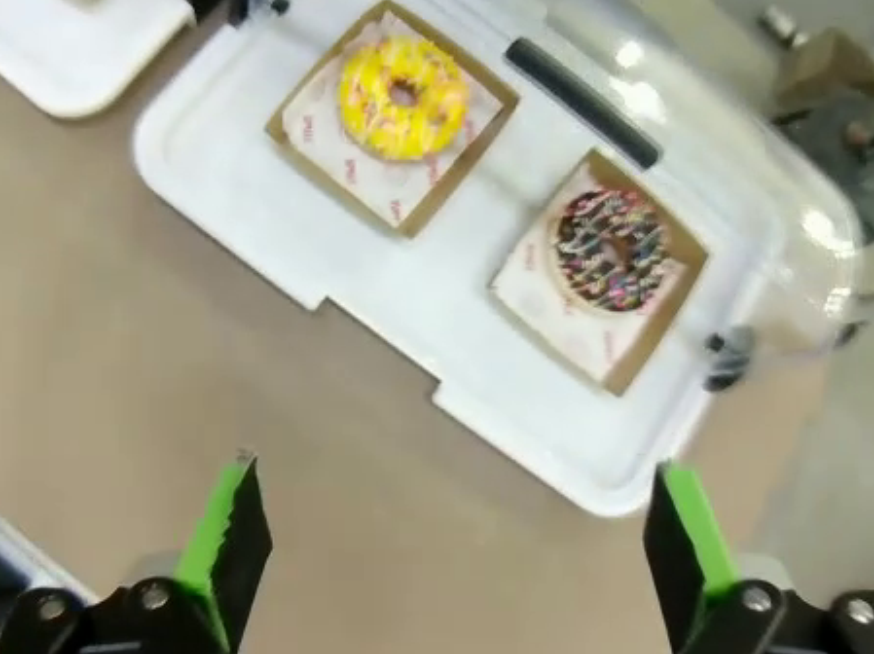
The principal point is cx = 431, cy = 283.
- Give me the signed offset of the yellow sprinkled donut from the camera along each of the axes x right, y down, z forward, in cm.
= (-2.1, -14.2, 50.1)
